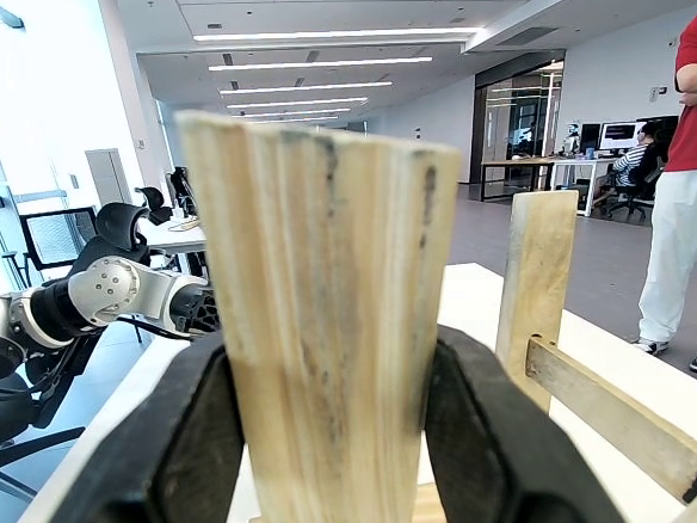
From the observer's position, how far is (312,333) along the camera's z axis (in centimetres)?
6.7

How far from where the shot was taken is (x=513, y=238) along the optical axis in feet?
0.837

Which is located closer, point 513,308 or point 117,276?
point 513,308

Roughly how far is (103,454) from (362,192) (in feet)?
0.195

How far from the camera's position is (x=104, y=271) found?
357mm

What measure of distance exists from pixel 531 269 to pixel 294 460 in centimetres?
22.7

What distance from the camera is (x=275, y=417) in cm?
7.3

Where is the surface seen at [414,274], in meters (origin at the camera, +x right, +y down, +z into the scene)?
(0.012, 0.002, 0.067)

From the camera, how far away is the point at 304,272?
2.54 inches

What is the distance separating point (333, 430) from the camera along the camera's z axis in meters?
0.074

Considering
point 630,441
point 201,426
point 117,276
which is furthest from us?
point 117,276

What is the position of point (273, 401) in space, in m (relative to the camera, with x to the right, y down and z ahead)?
(-0.015, 0.029, 0.072)

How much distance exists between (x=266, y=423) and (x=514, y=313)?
231mm

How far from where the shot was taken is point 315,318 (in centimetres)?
6.6

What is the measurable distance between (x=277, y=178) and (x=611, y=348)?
60.2 centimetres

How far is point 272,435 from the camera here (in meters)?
0.074

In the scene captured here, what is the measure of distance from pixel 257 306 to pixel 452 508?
0.053 m

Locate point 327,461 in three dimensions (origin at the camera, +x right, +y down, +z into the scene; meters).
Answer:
(-0.005, 0.044, 0.076)

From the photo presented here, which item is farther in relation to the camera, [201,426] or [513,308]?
[513,308]

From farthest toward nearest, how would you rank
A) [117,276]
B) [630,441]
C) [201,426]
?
[117,276] → [630,441] → [201,426]

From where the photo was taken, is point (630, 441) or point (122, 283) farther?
point (122, 283)

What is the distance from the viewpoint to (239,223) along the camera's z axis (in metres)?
0.064
